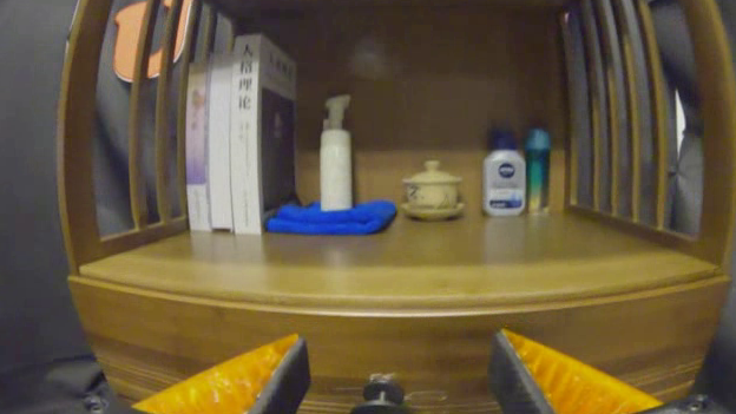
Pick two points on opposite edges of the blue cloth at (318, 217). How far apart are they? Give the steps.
Real span ≈ 14.7 cm
Edges: (269, 217), (393, 217)
Span in pixels = 393 - 269 = 124 px
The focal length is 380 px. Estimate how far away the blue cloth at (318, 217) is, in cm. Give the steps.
Distance = focal length · real span / span in pixels = 380 · 14.7 / 124 = 45.0 cm
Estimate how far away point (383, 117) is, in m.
0.552
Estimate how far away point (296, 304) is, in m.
0.222
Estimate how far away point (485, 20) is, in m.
0.532
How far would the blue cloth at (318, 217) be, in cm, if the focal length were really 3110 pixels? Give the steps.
Distance = focal length · real span / span in pixels = 3110 · 14.7 / 124 = 368.7 cm
